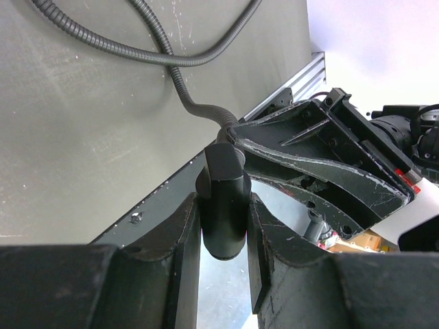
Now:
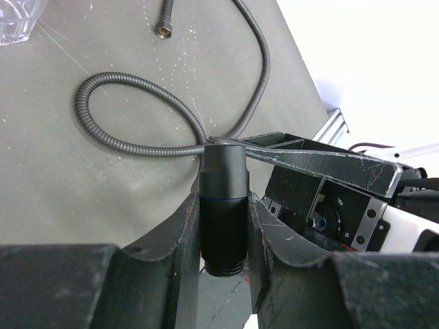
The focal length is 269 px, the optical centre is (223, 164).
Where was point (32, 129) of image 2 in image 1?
out of view
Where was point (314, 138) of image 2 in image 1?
[291, 78]
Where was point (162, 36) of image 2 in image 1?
out of view
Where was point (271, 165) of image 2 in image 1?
[243, 98]
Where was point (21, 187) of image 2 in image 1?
out of view
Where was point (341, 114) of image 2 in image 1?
[324, 59]
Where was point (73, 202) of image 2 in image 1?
[15, 100]
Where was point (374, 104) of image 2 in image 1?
[359, 57]
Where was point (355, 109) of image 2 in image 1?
[339, 57]
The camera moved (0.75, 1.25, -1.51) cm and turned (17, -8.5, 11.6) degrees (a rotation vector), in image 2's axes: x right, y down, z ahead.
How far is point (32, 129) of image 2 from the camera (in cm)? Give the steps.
Same point in image 1: out of view, so can't triangulate
Depth by eye ≈ 27.5 cm
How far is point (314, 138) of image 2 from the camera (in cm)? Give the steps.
Same point in image 1: (291, 78)
Lens distortion: small
Without the rotation = (291, 78) rotated by (-17, 8.5, -11.6) degrees = (319, 143)
Parallax in x = 319 − 314 = 5 px, too small to triangulate
Depth by eye ≈ 65.2 cm
